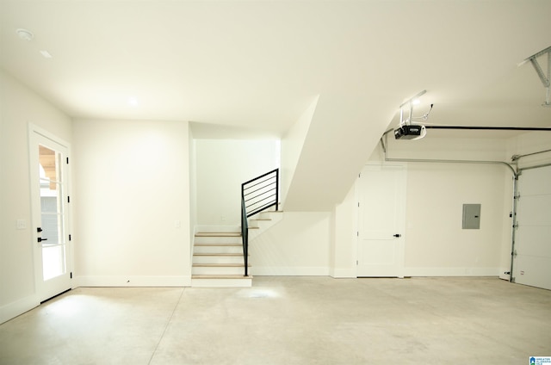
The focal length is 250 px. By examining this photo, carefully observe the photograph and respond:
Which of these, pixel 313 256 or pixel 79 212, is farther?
pixel 313 256

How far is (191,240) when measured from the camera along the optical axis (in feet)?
15.7

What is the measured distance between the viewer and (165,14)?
186 cm

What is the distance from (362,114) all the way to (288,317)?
114 inches

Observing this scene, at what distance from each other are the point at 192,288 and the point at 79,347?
187 centimetres

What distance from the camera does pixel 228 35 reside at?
2.10m

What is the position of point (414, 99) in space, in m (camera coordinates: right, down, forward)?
(1.84, -1.10, 3.31)

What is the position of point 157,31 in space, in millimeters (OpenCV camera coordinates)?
(-959, -1233, 2045)

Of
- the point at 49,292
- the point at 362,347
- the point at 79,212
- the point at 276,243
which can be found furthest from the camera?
the point at 276,243

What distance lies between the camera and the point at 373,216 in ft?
17.6

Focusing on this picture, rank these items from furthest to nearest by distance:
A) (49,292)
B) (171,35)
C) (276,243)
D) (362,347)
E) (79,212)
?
(276,243)
(79,212)
(49,292)
(362,347)
(171,35)

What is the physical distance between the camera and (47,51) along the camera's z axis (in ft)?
7.70

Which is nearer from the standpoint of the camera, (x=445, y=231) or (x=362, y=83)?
(x=362, y=83)

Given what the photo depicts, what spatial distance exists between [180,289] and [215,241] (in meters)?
1.25

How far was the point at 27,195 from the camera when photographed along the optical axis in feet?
10.4

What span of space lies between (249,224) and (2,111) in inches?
160

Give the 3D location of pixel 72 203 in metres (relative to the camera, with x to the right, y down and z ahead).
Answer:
(-3.39, 0.35, 4.20)

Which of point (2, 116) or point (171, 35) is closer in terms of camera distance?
point (171, 35)

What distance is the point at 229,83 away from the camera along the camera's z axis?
296cm

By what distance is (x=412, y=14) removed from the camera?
72.9 inches

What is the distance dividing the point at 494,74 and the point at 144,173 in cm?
506

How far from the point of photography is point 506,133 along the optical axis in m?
5.20

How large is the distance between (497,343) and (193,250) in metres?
4.64
